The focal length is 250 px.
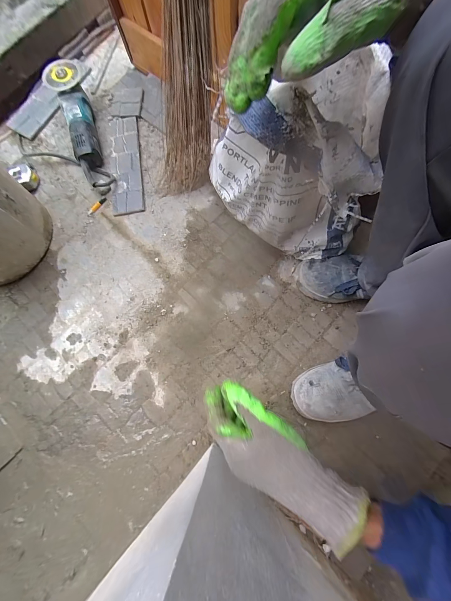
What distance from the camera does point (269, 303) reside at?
54.7cm

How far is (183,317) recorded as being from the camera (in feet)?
1.785

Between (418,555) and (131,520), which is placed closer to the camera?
(418,555)

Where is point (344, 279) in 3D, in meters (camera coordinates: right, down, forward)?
(0.232, -0.040, 0.479)

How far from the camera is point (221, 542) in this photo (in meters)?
0.241

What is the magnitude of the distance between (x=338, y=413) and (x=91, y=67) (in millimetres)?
1145

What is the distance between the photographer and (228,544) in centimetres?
24.6

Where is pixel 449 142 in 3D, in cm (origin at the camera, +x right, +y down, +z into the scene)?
(19.0, -13.4, 20.9)

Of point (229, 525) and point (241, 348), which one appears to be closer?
point (229, 525)

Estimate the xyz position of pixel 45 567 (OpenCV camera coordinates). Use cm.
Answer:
(-32.1, 47.6, 43.9)

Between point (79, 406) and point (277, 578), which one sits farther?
point (79, 406)

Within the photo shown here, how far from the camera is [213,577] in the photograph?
0.199 m

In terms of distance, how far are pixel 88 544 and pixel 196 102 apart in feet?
2.776

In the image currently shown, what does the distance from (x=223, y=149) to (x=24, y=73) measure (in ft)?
2.183

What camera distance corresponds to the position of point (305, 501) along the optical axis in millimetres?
229

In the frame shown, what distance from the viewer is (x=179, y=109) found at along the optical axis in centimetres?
47.2

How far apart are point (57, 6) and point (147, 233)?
2.146ft

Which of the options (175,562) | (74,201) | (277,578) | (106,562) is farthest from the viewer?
(74,201)

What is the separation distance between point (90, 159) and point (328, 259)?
2.045ft

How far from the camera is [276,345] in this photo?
521mm

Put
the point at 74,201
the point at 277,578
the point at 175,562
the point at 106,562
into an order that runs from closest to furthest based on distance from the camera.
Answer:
1. the point at 175,562
2. the point at 277,578
3. the point at 106,562
4. the point at 74,201

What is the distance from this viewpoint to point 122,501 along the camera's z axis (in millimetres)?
456

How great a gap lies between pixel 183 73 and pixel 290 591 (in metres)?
0.741
